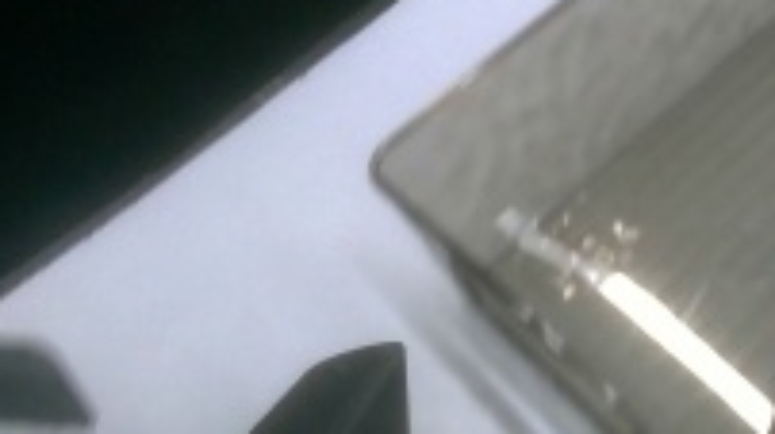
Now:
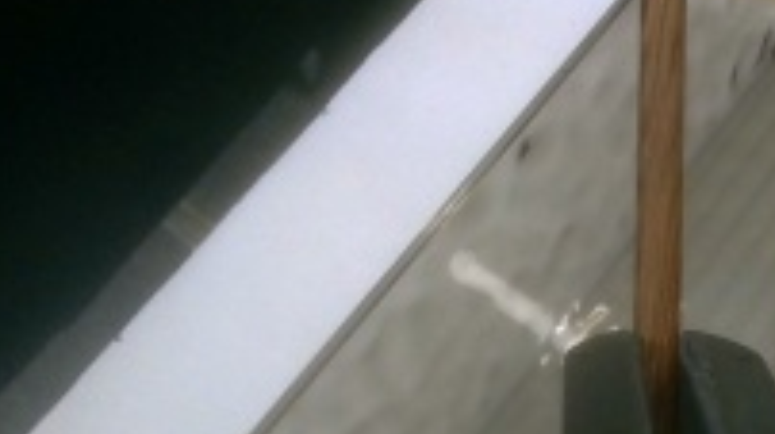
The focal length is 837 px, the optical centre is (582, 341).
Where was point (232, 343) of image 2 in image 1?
[404, 86]
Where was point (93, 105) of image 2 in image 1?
out of view
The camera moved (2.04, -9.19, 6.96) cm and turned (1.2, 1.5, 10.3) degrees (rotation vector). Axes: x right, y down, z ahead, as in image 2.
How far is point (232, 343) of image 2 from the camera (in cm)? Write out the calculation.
Match in image 1: (404, 86)
Lens distortion: small
Corrected for the turn = (404, 86) rotated by (-1.2, -1.5, -10.3) degrees = (341, 141)
Disparity in y = 141 - 343 = -202 px
Pixels from centre = 141 - 341 = -200 px
Depth = (focal length * move down - pixels from centre * move ahead) / disparity = (837 * (-9.19) - (-200) * 6.96) / (-202) = (-7692.03 - (-1392)) / (-202) = -6300.03 / (-202) = 31.2 cm
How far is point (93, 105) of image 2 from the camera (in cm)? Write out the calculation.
Match in image 1: out of view, so can't triangulate
Depth by eye: about 107.1 cm
